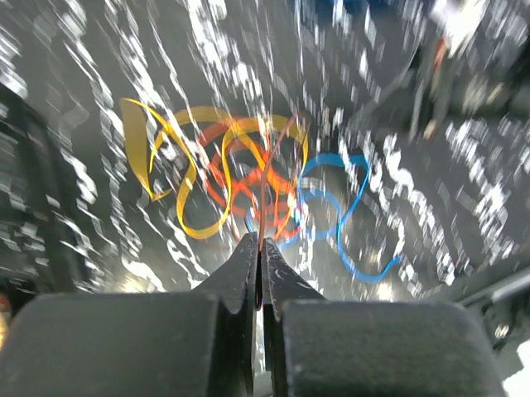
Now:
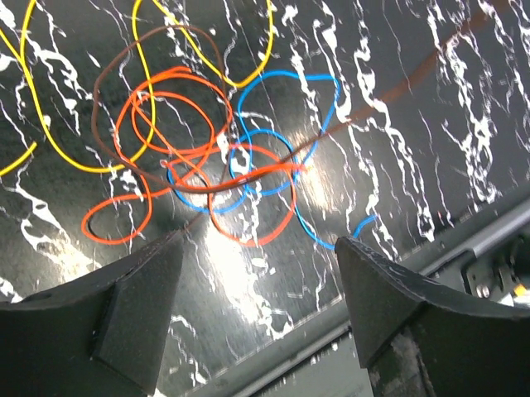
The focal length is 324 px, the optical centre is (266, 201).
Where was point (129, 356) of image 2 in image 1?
on the gripper
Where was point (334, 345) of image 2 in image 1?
hidden
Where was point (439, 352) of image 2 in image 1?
on the gripper
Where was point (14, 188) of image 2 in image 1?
[167, 225]
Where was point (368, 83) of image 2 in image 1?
[394, 162]
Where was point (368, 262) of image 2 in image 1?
on the gripper
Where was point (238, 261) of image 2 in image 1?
hidden
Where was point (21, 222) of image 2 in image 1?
[169, 245]
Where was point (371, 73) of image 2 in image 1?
[396, 154]
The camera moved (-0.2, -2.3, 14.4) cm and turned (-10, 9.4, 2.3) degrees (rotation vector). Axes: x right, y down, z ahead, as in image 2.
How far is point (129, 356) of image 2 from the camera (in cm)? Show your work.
In image 1: it moves with the camera, so can't triangulate
Depth ≈ 8.8 cm
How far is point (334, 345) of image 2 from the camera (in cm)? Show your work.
In image 1: hidden, so can't triangulate
Depth ≈ 33.9 cm
